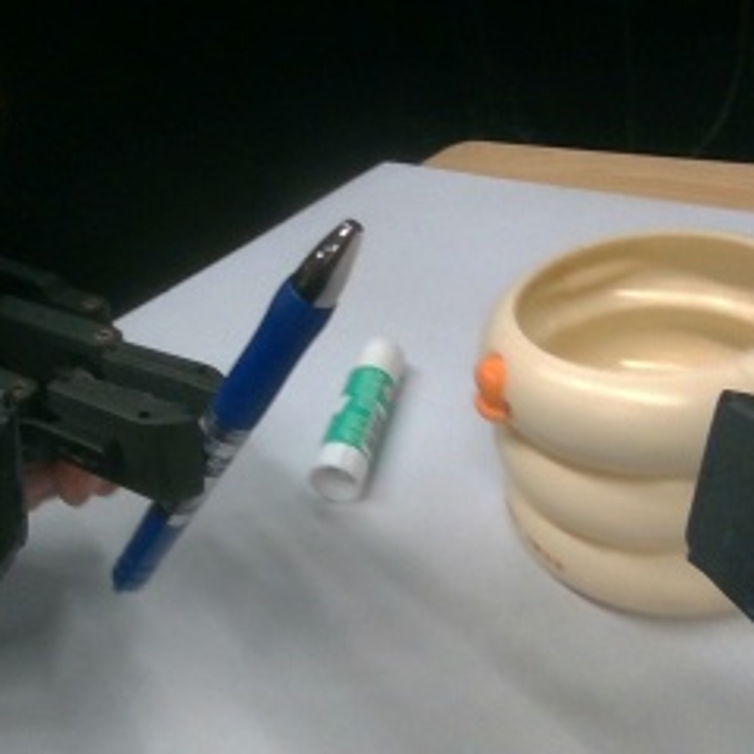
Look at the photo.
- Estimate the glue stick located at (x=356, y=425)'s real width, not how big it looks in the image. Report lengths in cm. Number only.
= 2.4
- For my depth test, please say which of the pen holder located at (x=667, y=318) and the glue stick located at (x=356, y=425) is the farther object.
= glue stick
